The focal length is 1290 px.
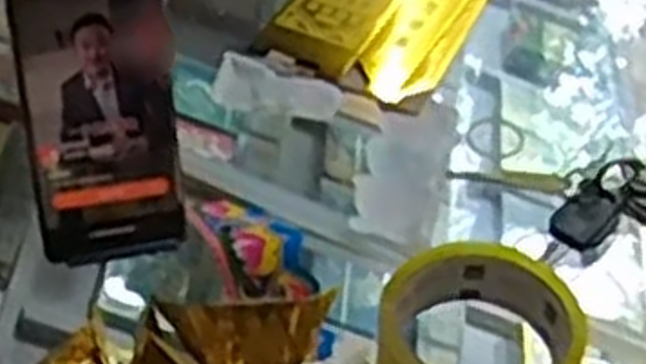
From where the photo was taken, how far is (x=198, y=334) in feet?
2.000

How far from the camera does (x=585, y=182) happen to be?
28.02 inches

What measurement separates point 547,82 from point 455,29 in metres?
0.238

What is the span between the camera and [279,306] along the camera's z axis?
2.000 feet

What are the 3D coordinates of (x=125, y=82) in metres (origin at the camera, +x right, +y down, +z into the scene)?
(-0.097, -0.049, 0.631)

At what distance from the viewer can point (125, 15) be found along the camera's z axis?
621 mm

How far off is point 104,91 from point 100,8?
4.0 cm

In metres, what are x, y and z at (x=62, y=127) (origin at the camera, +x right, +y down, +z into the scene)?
(-0.128, -0.027, 0.628)

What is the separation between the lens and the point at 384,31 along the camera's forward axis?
0.814m

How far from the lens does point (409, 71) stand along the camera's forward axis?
793 millimetres

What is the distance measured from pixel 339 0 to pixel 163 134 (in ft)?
0.706

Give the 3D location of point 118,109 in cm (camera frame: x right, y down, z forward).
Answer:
(-10.1, -3.6, 63.3)

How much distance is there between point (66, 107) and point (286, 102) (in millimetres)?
168

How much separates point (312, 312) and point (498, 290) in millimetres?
93

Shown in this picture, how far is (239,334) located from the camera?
2.004ft

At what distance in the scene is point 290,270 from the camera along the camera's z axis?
2.092ft

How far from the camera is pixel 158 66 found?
0.632 m

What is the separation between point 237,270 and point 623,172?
0.221 metres
